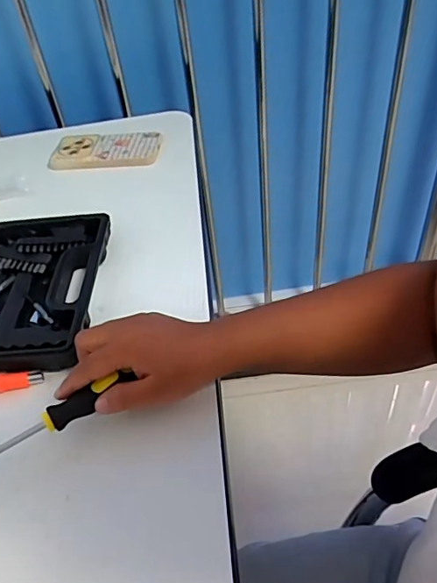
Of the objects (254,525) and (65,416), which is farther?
(254,525)

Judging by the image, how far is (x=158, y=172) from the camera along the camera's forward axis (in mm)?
730

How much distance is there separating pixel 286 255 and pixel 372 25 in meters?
0.558

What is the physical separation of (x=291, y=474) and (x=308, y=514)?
0.105 meters

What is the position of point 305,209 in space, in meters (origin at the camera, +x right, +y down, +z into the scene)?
(0.224, -0.210, 1.326)

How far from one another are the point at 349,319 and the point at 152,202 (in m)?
0.401

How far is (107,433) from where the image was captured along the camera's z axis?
1.327ft

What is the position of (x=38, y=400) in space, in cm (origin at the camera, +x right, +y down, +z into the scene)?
(-15.7, 9.5, 42.2)

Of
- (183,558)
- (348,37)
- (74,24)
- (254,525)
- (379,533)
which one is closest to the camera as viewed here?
(183,558)

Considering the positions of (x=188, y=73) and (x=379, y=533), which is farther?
(x=188, y=73)

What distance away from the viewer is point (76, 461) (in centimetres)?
39.2

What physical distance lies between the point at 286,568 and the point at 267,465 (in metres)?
0.761

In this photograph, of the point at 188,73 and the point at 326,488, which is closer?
the point at 188,73

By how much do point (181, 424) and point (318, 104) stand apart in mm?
961

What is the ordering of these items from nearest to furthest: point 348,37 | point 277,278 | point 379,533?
1. point 379,533
2. point 348,37
3. point 277,278

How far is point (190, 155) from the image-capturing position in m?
0.755

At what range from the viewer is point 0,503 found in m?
0.370

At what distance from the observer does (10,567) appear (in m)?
0.334

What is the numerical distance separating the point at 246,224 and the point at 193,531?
1.044m

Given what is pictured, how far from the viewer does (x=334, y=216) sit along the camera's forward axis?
53.06 inches

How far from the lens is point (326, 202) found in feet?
4.337

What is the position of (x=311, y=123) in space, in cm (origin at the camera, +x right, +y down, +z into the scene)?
(21.5, -38.8, 120.5)

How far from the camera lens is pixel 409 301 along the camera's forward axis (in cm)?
41.2
